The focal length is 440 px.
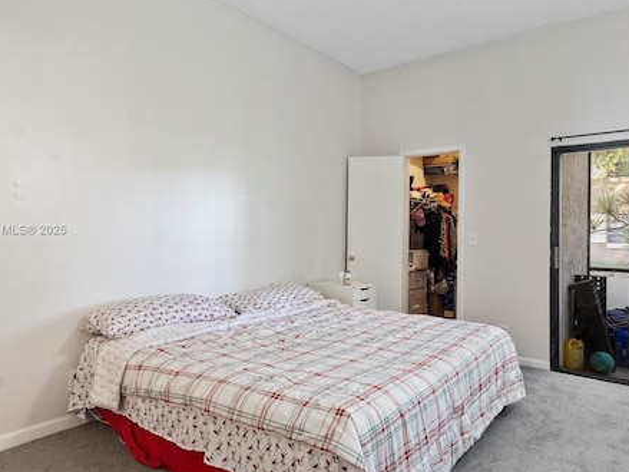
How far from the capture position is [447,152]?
4.44 metres

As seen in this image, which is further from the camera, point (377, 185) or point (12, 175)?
point (377, 185)

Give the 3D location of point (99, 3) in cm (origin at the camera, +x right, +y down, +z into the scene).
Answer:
(-138, -150, 291)

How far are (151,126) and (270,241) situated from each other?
1.42 meters

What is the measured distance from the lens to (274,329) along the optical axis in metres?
2.92

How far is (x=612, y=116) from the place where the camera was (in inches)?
136

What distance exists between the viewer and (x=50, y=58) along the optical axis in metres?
2.71

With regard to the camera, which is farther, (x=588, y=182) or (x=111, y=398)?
(x=588, y=182)

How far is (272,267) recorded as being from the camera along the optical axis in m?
4.10

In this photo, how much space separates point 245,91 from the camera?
3.84 metres

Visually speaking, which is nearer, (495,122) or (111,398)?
(111,398)

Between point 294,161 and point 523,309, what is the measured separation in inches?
101

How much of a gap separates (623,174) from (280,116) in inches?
119

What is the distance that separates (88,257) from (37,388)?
0.80 m

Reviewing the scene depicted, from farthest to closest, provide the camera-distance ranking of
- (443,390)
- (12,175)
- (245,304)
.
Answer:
1. (245,304)
2. (12,175)
3. (443,390)

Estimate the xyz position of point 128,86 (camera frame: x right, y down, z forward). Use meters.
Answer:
(-1.26, -1.01, 3.06)

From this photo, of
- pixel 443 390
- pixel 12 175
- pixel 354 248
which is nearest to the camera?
pixel 443 390

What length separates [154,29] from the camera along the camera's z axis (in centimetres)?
319

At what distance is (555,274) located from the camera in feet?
12.3

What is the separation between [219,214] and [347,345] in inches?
66.3

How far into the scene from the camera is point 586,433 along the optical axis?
2.55 meters

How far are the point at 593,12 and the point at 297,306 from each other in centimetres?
344

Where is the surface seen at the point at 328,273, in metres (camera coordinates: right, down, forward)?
(0.16, 0.40, 4.72)
